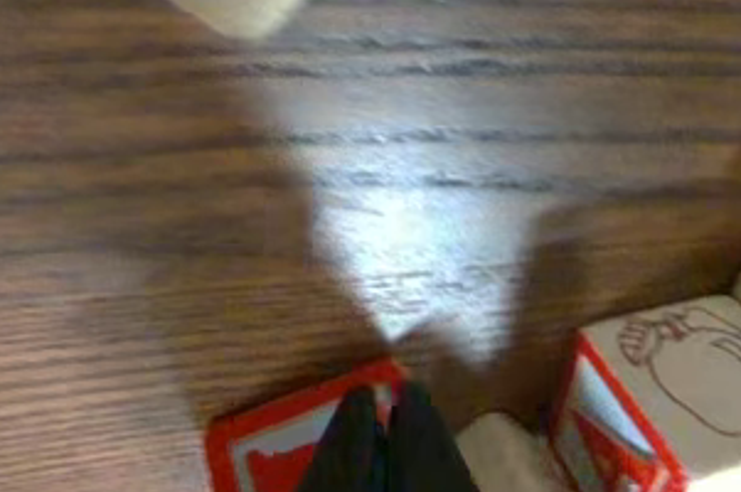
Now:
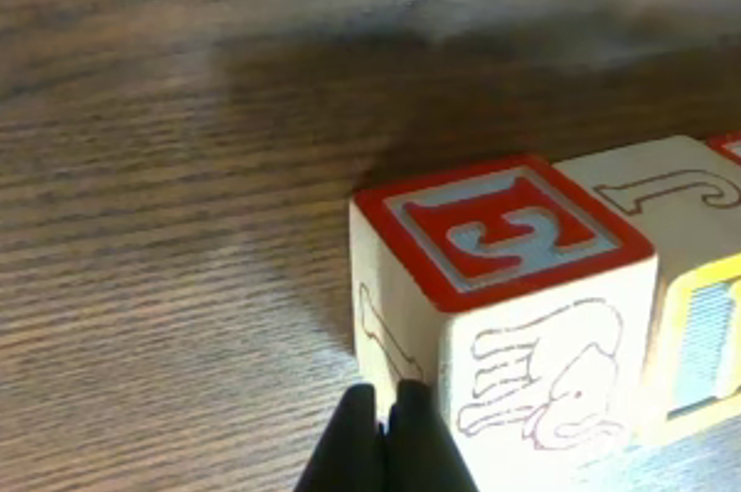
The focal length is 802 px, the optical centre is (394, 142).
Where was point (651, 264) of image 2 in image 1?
out of view
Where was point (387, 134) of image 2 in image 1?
[203, 332]
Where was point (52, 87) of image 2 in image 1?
out of view
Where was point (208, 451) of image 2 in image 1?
out of view
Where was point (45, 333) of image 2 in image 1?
out of view
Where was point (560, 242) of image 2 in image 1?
out of view
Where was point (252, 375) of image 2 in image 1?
out of view
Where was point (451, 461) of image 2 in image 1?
on the gripper
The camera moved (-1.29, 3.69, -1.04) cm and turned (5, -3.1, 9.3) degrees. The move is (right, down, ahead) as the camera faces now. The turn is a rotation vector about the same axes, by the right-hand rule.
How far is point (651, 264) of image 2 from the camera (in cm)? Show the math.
Same point in image 1: out of view, so can't triangulate
Depth by eye ~ 9.6 cm
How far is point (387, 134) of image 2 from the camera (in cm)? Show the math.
Same point in image 1: (203, 332)
Lens distortion: small
Without the rotation = (203, 332) rotated by (-5, 3.1, -9.3) degrees = (283, 431)
Shift in y = 431 - 134 = 297 px
Pixels from centre = 431 - 142 = 289 px
Depth = (focal length * move down - pixels from centre * move ahead) / shift = (802 * 3.69 - 289 * (-1.04)) / 297 = (2959.38 - (-300.56)) / 297 = 3259.94 / 297 = 11.0 cm
